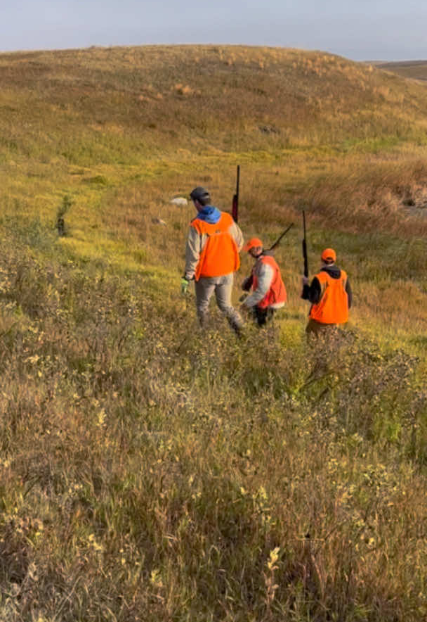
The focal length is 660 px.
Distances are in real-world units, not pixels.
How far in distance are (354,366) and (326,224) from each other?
1634 cm

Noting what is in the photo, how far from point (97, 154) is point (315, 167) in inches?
458

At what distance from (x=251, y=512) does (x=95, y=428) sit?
134 cm

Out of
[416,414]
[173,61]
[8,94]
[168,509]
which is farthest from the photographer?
[173,61]

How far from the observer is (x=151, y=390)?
551 centimetres

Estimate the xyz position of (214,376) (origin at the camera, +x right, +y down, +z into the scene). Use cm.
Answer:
(1, 66, 670)

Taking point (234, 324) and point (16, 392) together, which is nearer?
point (16, 392)

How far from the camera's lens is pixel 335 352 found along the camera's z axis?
24.6ft

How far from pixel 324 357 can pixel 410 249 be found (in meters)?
13.0

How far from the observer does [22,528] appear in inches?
121

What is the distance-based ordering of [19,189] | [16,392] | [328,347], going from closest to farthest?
[16,392] < [328,347] < [19,189]

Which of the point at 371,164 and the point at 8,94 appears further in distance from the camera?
the point at 8,94

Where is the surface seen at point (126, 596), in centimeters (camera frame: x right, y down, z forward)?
(-38, 124, 288)

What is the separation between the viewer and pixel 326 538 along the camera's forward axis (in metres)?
3.26

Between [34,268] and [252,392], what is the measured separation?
5.79m

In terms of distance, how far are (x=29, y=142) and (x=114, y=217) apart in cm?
1413

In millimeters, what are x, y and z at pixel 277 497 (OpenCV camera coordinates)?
(348, 1022, 3690)

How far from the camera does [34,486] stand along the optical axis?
3622mm

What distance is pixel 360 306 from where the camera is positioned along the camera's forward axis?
14.3m

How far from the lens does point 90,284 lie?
10.6 meters

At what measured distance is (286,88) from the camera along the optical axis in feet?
179

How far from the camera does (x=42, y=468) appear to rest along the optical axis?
12.6 ft

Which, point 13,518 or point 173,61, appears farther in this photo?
point 173,61
